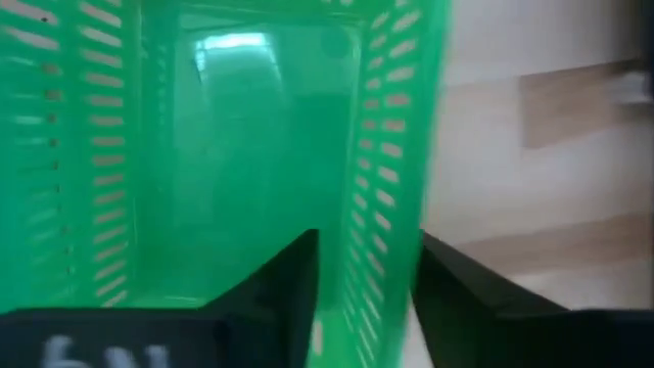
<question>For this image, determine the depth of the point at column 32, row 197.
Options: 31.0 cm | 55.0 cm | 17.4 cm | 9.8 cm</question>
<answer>9.8 cm</answer>
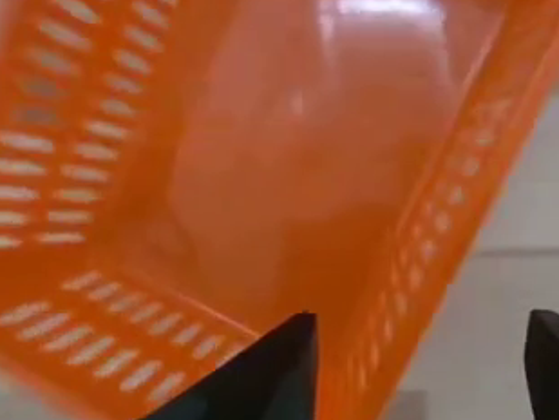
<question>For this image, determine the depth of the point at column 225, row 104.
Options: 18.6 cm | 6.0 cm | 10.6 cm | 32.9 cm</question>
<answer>18.6 cm</answer>
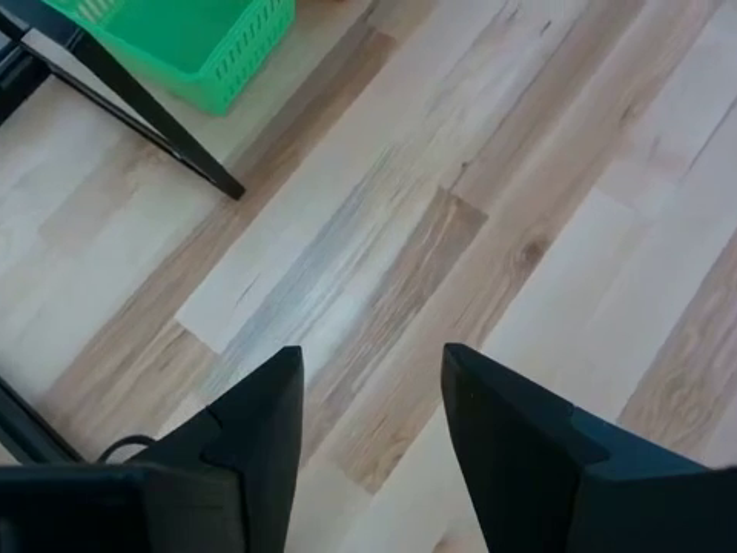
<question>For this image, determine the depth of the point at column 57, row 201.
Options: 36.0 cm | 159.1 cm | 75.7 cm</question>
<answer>36.0 cm</answer>
